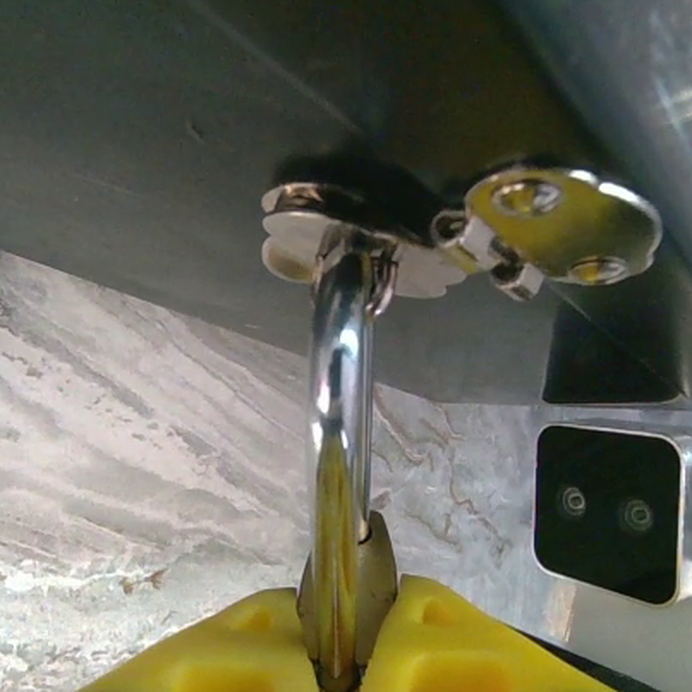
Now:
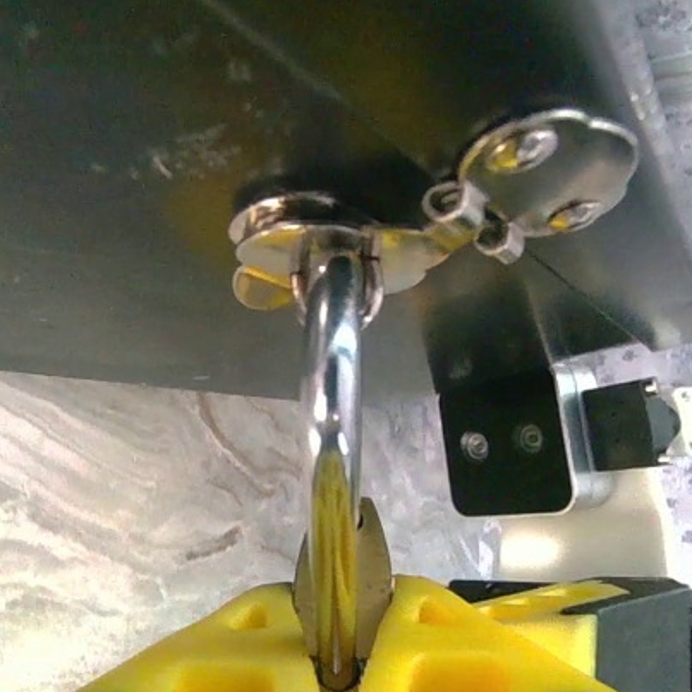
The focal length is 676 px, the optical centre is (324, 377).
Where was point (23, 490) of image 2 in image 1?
[214, 446]
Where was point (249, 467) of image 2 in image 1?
[403, 437]
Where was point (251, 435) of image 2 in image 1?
[407, 406]
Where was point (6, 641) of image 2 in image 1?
[191, 579]
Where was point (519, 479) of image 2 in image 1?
moved
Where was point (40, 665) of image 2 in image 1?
[216, 603]
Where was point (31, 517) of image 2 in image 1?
[219, 471]
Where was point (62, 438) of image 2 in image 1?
[250, 400]
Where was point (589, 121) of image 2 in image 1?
moved
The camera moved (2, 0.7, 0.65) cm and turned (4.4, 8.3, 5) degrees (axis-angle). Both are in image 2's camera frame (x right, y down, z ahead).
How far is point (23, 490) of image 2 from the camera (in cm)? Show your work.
In image 1: (214, 446)
Lens distortion: small
Corrected for the turn = (214, 446) rotated by (-4.4, -8.3, -5) degrees = (118, 517)
Shift in x = 118 - 23 = 95 px
Pixels from centre = 118 - 324 = -206 px
Depth = (focal length · move right - pixels from centre · move ahead) / shift = (676 · 2 - (-206) · 0.65) / 95 = (1352 - (-133.9)) / 95 = 1485.9 / 95 = 15.6 cm
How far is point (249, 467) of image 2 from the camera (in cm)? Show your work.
In image 1: (403, 437)
Lens distortion: small
Corrected for the turn = (403, 437) rotated by (-4.4, -8.3, -5) degrees = (312, 486)
Shift in x = 312 - 249 = 63 px
Pixels from centre = 312 - 324 = -12 px
Depth = (focal length · move right - pixels from centre · move ahead) / shift = (676 · 2 - (-12) · 0.65) / 63 = (1352 - (-7.8)) / 63 = 1359.8 / 63 = 21.6 cm
